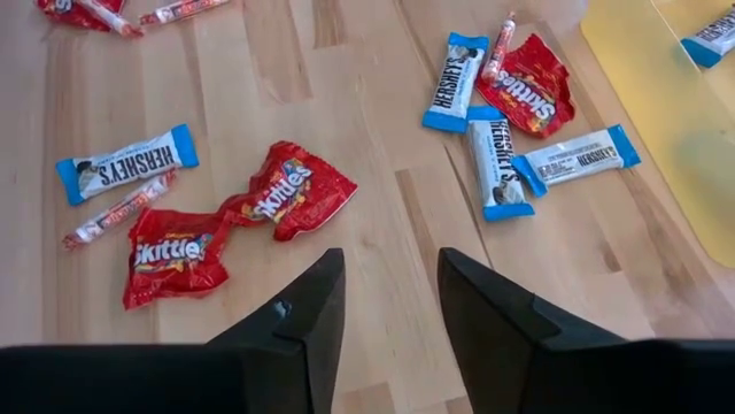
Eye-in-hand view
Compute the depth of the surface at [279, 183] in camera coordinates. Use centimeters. The surface at [279, 183] sits about 26 cm away.
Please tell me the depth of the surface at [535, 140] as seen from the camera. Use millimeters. 288 mm or so.
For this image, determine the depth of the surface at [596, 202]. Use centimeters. Depth: 27 cm.
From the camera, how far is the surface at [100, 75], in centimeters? Estimated at 31 cm.
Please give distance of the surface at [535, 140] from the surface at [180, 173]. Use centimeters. Looks like 27 cm.
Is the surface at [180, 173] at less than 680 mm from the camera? yes
